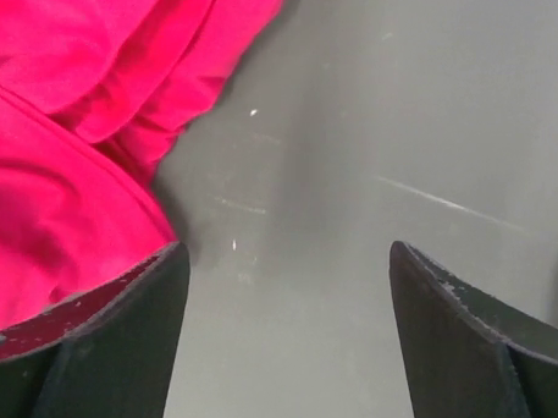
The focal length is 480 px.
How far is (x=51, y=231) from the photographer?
23.1 cm

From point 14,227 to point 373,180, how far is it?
17.7 centimetres

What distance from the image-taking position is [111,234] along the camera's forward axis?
237 mm

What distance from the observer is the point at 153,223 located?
24.0 cm

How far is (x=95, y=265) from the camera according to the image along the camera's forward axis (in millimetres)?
236

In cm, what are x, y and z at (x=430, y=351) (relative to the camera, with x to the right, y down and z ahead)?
(3.4, 3.2, 10.7)

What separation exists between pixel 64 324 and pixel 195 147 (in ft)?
0.595

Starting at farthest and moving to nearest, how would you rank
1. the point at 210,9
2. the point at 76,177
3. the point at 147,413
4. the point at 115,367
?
the point at 76,177 > the point at 210,9 > the point at 147,413 > the point at 115,367

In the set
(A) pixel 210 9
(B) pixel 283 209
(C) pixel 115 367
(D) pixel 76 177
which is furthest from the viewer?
(B) pixel 283 209

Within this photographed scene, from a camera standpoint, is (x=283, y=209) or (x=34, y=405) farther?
(x=283, y=209)

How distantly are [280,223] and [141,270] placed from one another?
0.146 meters

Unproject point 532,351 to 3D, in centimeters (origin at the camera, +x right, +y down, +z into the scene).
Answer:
(3.8, 2.1, 7.0)

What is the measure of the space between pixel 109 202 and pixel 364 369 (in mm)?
161

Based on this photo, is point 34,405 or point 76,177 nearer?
point 34,405

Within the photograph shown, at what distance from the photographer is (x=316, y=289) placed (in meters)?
0.262

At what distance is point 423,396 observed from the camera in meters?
0.113

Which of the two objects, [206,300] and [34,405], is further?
[206,300]

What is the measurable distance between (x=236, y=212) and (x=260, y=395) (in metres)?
0.104

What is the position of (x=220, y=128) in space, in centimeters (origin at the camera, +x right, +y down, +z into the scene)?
(-3.1, -4.3, 25.7)

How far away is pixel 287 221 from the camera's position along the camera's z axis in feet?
0.851

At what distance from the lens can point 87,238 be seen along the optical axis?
236mm

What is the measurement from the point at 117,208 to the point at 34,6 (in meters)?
0.103

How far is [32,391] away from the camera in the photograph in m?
0.063
